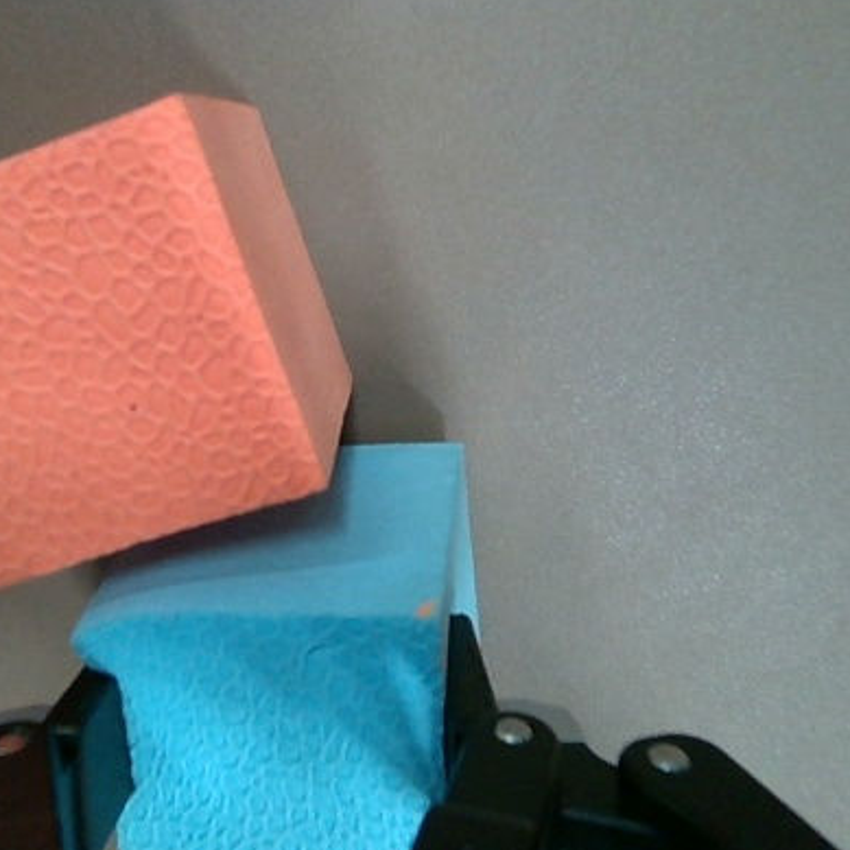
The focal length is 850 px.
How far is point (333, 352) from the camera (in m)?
0.166
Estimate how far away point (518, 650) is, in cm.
19.4
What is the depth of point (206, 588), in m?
0.130
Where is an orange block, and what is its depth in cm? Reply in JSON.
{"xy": [84, 324], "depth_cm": 11.8}
